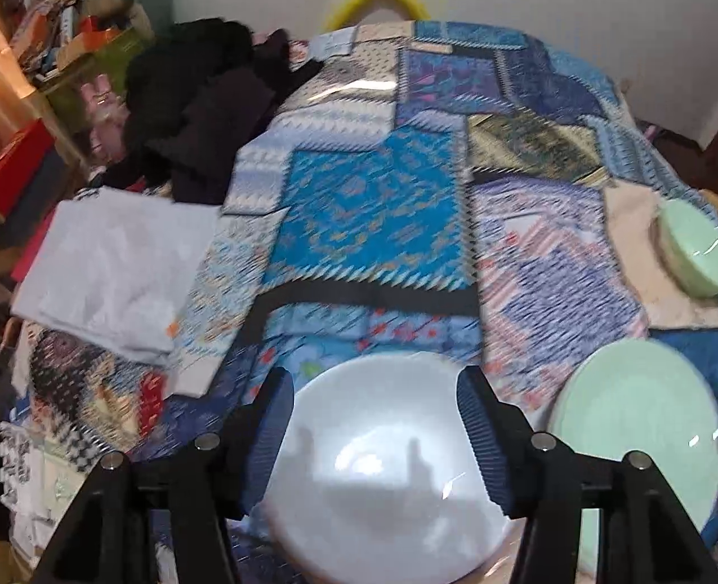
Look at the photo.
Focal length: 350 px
Taking depth into account, point column 592, row 536 and point column 252, row 151 are 59.2 centimeters apart.
Looking at point column 432, row 297 and point column 252, row 151, what sits nearer the lens is point column 432, row 297.
Of the two, point column 106, row 225 and point column 592, row 536, the farther is point column 106, row 225.
Between point column 347, row 200 and point column 566, row 107, the one lying at greater depth is point column 566, row 107.
